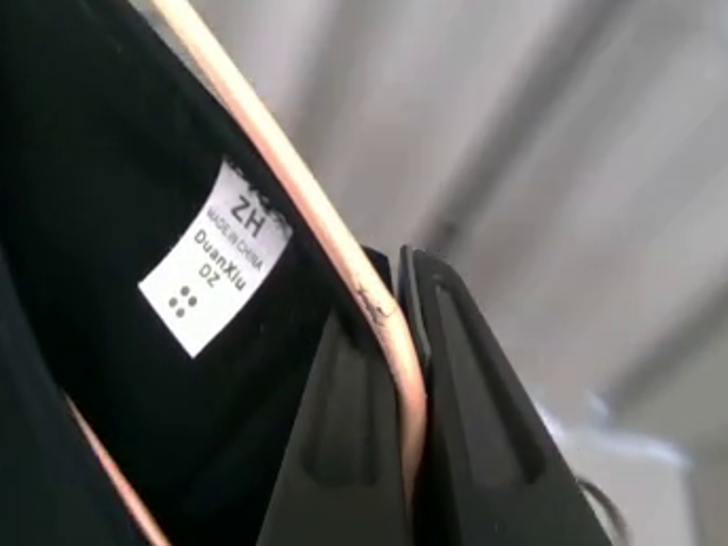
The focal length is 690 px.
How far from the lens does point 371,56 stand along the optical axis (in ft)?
3.285

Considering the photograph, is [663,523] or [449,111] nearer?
[449,111]

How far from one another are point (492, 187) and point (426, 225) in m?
0.132

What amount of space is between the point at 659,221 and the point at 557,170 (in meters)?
0.183

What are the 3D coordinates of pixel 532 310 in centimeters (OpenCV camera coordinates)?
(30.4, 6.8, 124.5)

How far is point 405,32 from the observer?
0.967 metres

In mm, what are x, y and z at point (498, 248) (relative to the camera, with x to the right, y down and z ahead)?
(229, -41, 1176)

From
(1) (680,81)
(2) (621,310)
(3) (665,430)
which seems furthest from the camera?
(3) (665,430)

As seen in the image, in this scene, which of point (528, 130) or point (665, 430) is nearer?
point (528, 130)

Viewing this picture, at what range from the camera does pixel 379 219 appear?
117.6cm

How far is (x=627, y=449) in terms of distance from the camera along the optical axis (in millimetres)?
1529

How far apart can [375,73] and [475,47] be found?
150 mm

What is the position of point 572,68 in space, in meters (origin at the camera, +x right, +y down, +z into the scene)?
(0.284, -0.279, 0.944)

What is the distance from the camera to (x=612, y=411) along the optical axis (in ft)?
4.712

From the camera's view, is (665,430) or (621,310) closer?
(621,310)

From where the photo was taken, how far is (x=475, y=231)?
45.23 inches

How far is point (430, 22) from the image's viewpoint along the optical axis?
3.110 ft

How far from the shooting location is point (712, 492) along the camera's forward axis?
1.489 m

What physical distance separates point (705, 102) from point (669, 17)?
0.134 meters

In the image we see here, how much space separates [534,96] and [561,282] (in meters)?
0.356

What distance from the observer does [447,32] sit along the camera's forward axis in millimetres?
953

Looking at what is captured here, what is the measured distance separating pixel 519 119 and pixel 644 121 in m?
0.173

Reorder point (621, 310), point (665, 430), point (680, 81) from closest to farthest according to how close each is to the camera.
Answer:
point (680, 81) < point (621, 310) < point (665, 430)
